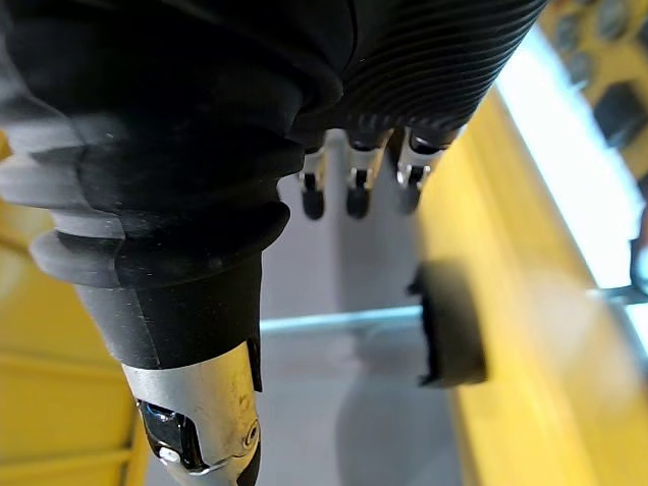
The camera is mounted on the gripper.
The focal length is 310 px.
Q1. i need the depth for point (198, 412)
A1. Its depth is about 3.3 in.

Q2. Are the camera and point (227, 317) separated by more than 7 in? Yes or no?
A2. no

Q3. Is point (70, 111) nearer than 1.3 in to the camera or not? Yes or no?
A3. no

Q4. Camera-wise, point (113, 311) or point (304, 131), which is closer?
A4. Point (113, 311) sits closer.

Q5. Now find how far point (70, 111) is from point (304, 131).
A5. I'd say 3.5 in.

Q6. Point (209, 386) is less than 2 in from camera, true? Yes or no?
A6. no

